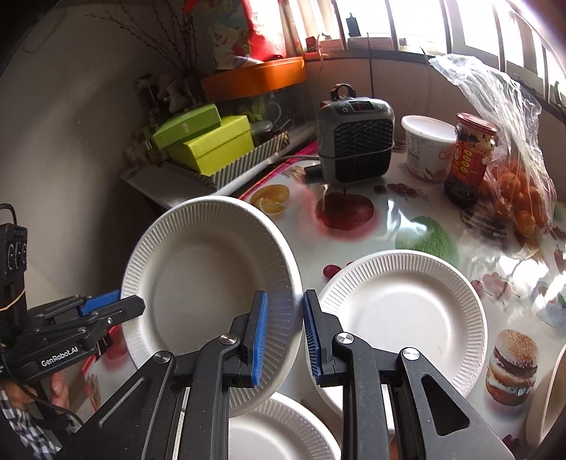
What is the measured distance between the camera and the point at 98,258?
0.764 m

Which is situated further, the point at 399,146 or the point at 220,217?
the point at 399,146

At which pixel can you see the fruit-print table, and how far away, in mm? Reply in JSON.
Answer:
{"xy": [371, 237], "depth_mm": 250}

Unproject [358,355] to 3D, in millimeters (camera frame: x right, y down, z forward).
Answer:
(28, 42, 68)

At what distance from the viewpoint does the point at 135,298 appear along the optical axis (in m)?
0.150

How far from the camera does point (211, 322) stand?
15.2 centimetres

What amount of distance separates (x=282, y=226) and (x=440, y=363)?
25.2cm

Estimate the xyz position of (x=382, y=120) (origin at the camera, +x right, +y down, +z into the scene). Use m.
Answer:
(0.136, -0.162, 0.240)

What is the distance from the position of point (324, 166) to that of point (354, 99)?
110mm

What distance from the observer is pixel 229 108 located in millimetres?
530

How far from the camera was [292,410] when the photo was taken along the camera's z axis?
13.4 centimetres

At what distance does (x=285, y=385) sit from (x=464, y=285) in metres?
0.196

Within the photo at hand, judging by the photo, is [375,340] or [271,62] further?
[271,62]

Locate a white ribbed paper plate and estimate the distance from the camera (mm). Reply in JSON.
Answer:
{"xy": [209, 276], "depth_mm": 166}

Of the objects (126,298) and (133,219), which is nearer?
(126,298)

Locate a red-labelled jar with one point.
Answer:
[471,163]

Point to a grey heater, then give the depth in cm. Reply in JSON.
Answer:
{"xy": [356, 142], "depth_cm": 26.0}

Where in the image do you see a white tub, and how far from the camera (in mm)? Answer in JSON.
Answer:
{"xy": [426, 149], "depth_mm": 264}

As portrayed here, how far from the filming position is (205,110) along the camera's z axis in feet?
1.225

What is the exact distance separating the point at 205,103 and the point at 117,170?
547 mm

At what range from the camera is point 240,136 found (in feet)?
1.439

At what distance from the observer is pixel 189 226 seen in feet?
0.585
